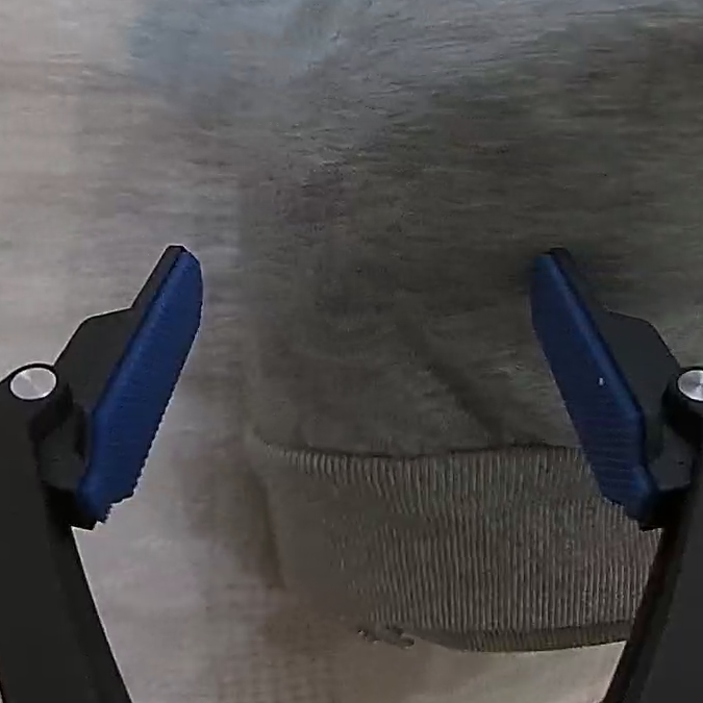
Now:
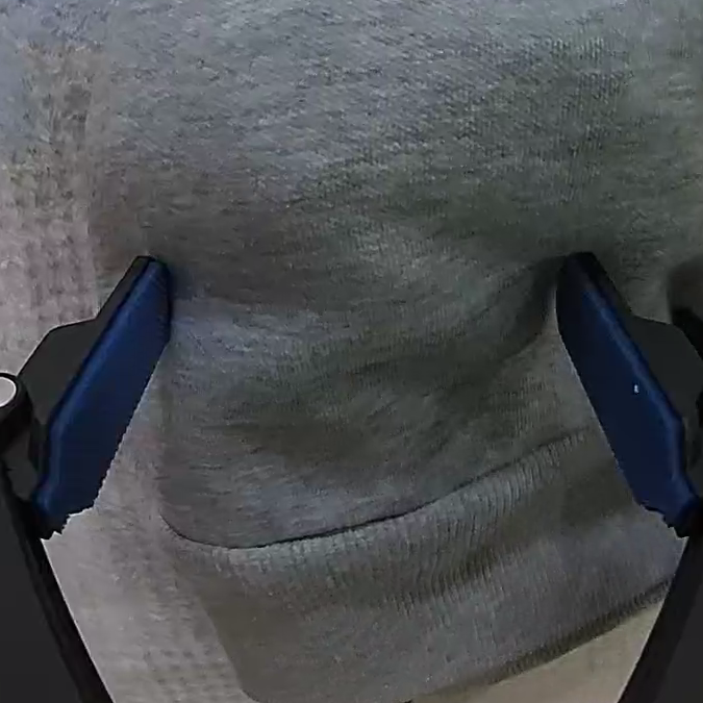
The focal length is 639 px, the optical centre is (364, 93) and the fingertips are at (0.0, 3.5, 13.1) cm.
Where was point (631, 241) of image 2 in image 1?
[647, 257]
